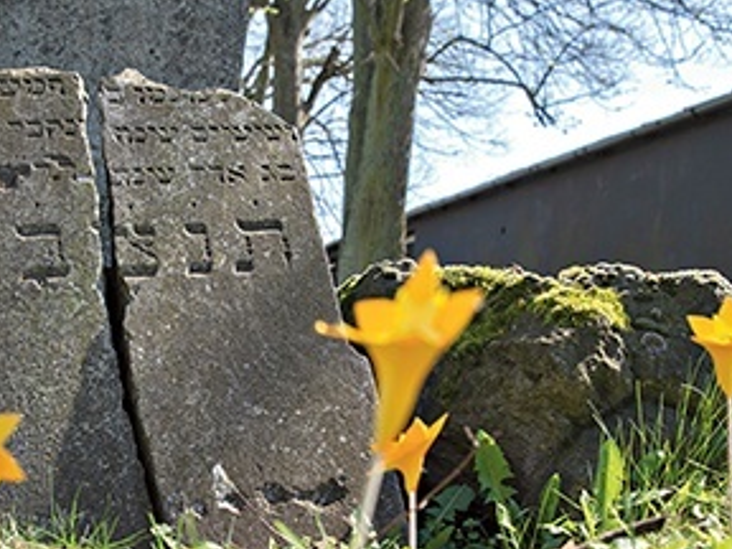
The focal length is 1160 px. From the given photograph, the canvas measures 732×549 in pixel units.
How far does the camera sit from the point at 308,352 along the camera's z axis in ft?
11.4

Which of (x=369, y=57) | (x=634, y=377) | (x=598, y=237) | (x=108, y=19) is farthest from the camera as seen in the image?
(x=598, y=237)

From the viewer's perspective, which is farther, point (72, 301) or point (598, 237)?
point (598, 237)

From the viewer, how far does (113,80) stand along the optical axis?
370 centimetres

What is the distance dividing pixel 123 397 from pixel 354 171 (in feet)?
25.7

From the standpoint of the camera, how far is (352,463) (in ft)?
11.1

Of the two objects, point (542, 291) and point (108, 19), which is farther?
point (108, 19)

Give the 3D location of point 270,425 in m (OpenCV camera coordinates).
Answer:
(-0.28, 0.44, 3.36)

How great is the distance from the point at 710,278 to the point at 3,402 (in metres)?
2.29

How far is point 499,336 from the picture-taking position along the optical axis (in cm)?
367

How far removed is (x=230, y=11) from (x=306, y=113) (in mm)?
12265

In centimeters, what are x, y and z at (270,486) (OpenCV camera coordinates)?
(-27, 61, 331)

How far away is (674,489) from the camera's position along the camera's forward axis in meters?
3.14

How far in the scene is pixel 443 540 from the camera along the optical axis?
126 inches

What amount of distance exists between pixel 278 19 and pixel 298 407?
10.8m

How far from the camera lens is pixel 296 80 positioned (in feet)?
44.2

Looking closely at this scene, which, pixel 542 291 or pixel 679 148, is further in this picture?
pixel 679 148

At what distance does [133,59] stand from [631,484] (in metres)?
2.80

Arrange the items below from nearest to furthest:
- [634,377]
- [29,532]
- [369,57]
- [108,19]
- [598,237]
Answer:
[29,532], [634,377], [108,19], [369,57], [598,237]

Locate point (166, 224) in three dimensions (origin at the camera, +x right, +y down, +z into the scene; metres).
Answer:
(-0.61, -0.15, 3.50)

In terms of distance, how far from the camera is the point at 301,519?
3284mm

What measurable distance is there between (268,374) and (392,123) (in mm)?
7102

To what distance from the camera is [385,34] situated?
10.3 meters
